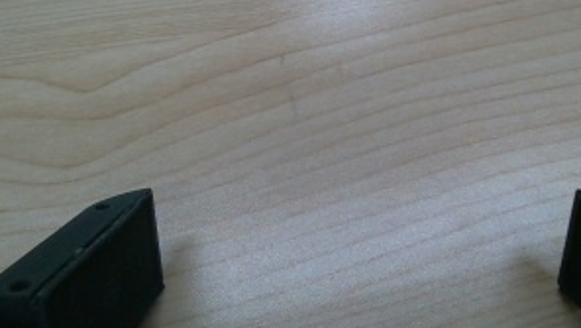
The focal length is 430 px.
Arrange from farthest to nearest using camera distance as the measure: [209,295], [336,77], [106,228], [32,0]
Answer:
1. [32,0]
2. [336,77]
3. [209,295]
4. [106,228]

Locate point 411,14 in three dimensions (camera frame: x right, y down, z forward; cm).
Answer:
(3.8, -4.7, 13.4)

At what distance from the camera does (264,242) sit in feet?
0.330

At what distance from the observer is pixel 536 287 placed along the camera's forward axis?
91mm

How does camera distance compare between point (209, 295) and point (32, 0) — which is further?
point (32, 0)

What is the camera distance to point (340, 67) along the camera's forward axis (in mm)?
125

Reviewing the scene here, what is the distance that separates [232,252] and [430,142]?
5.8 cm

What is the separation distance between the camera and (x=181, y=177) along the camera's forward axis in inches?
4.35

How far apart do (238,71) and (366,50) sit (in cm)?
3.9

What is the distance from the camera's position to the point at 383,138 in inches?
4.43

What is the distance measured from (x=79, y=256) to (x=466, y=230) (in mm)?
81

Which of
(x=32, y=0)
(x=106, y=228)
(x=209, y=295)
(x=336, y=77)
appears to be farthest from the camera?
(x=32, y=0)

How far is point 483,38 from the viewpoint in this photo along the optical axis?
0.128m

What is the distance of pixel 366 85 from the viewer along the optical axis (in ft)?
0.399

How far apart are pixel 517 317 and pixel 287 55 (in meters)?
0.092

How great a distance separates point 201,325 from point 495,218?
7.3cm

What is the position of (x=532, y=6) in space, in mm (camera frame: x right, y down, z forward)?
(78, -51, 133)

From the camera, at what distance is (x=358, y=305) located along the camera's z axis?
9.2 cm

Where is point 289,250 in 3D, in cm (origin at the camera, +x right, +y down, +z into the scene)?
(0.0, 2.0, 9.9)

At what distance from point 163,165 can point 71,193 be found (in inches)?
0.92

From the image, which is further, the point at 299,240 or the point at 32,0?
the point at 32,0

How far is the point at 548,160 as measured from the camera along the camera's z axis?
106mm

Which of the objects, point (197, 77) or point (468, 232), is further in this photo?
point (197, 77)
